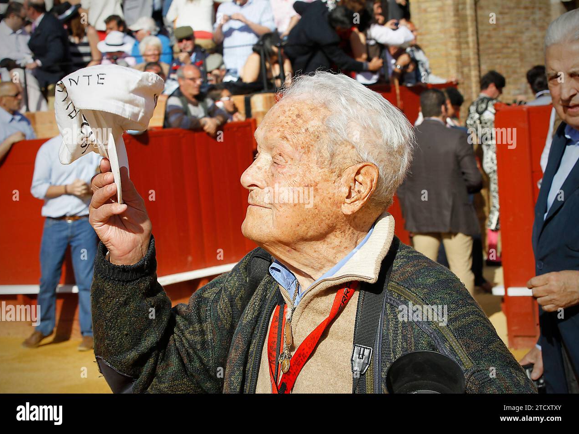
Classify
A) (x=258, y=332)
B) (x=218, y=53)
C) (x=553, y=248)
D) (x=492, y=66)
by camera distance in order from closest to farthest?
(x=258, y=332) < (x=553, y=248) < (x=218, y=53) < (x=492, y=66)

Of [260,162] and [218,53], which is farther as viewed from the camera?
[218,53]

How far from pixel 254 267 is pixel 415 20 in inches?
532

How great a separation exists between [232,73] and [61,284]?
3.92m

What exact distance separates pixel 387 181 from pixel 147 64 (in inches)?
255

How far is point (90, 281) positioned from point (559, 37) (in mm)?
5333

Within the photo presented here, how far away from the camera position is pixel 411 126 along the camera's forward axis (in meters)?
1.88

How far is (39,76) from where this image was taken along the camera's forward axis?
9347 mm

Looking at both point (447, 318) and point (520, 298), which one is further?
point (520, 298)

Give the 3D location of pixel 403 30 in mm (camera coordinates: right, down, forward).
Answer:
(1909, -3123, 10221)

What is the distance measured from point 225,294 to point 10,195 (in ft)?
20.0

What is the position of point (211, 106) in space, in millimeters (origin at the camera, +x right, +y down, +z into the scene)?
(-931, -1318, 7272)

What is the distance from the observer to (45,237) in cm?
657

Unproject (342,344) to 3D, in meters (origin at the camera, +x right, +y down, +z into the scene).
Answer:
(0.15, 0.35, 1.67)

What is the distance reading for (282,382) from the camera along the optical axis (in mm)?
1687

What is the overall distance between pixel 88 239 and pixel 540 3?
12.8 m

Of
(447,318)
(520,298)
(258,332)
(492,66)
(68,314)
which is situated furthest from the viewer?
(492,66)

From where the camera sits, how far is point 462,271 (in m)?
6.35

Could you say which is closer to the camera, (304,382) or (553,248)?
(304,382)

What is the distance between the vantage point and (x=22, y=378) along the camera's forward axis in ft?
19.0

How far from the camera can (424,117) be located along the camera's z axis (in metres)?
6.25

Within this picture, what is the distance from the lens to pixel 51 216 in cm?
644

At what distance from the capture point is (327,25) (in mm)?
7739
